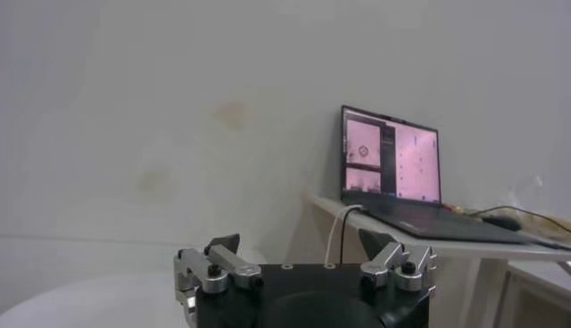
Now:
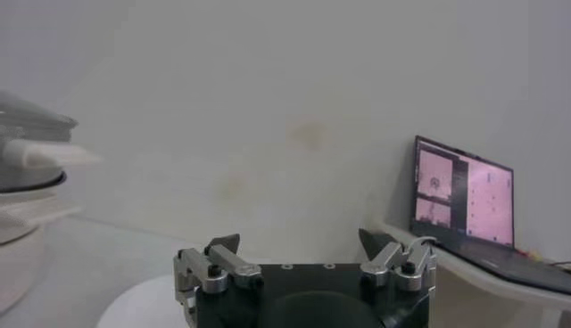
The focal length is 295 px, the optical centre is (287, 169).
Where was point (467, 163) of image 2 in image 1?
[394, 128]
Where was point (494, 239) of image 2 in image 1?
[423, 198]
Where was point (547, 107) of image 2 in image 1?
[464, 67]
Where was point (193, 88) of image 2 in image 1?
[91, 74]
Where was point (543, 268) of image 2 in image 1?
[461, 220]
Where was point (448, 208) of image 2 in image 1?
[378, 174]
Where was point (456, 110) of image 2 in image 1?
[380, 77]
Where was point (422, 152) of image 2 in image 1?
[349, 122]
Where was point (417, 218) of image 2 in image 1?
[348, 188]
